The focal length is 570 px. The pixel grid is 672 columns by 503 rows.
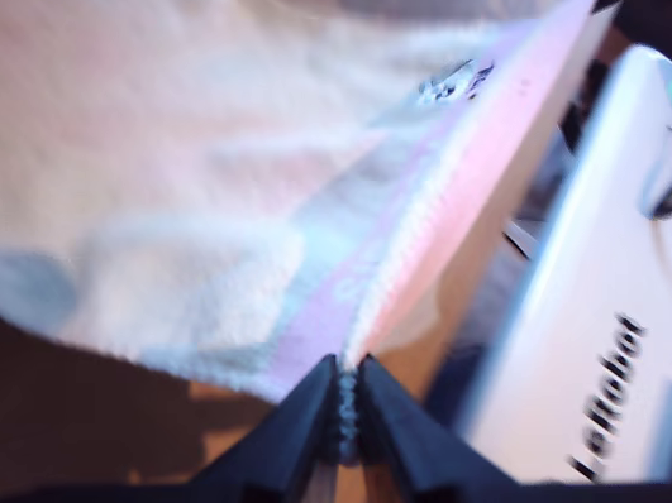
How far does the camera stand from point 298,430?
0.311 ft

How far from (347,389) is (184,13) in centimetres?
28.0

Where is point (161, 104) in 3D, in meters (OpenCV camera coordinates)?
(-0.093, -0.078, 0.303)

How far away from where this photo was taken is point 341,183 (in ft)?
1.056

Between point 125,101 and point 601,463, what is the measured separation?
1.084ft

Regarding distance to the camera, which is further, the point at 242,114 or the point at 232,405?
the point at 242,114

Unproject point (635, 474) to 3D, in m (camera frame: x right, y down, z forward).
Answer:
(0.175, 0.131, 0.339)

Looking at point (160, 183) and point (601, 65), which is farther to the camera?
point (601, 65)

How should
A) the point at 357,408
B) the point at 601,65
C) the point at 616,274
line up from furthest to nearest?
the point at 601,65 > the point at 616,274 > the point at 357,408

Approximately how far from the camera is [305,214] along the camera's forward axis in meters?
0.307

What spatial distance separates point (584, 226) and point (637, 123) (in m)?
0.101

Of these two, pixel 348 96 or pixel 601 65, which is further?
pixel 601 65

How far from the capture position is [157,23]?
12.51 inches

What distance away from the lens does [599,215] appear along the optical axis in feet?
1.269

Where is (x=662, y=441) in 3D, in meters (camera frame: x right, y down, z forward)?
(0.199, 0.116, 0.355)

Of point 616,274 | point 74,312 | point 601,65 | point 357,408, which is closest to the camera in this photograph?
point 357,408

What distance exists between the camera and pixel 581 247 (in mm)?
375

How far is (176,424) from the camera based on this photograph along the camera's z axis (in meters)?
0.261

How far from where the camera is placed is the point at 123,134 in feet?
0.956

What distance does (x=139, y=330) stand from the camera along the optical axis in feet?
0.846

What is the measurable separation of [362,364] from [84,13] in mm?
268

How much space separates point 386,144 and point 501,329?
5.05 inches

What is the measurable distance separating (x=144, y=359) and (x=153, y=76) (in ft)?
0.498
